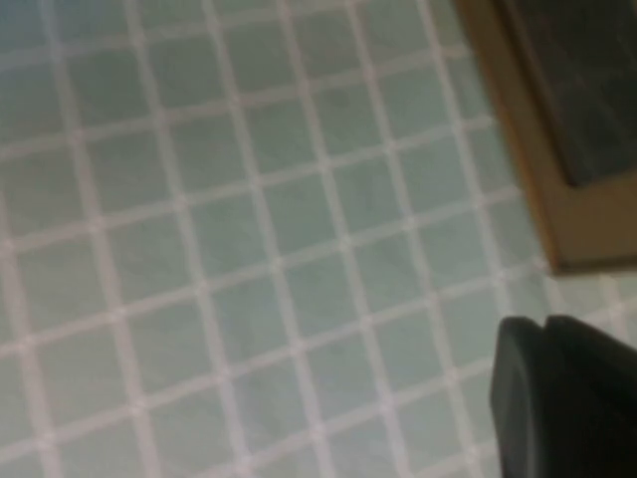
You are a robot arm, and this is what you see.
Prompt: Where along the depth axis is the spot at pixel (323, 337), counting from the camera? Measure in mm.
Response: About 318 mm

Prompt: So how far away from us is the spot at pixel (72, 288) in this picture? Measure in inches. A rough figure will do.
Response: About 11 in

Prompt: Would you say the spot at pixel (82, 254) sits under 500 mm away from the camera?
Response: Yes

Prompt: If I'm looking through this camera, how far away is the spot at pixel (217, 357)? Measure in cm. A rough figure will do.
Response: About 30 cm

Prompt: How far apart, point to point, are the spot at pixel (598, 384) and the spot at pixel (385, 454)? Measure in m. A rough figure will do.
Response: About 0.25 m

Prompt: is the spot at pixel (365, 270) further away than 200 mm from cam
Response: Yes

